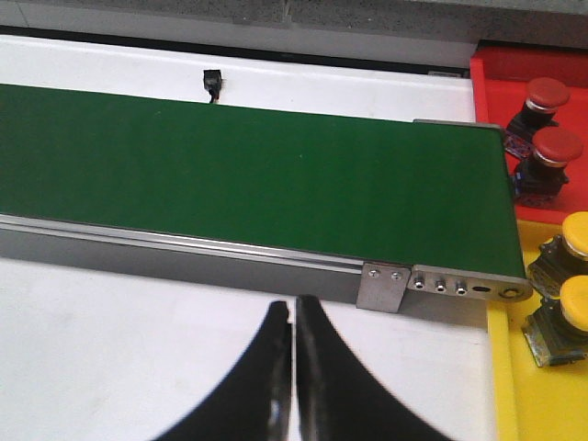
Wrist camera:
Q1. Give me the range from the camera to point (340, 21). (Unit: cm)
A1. 51.4 cm.

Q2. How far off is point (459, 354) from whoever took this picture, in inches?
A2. 13.6 in.

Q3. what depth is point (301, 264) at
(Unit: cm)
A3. 32.9 cm.

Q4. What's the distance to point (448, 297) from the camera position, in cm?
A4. 37.3 cm.

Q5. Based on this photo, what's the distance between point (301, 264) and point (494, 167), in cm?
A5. 17.7 cm.

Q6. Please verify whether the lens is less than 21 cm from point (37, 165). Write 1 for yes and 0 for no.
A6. 0

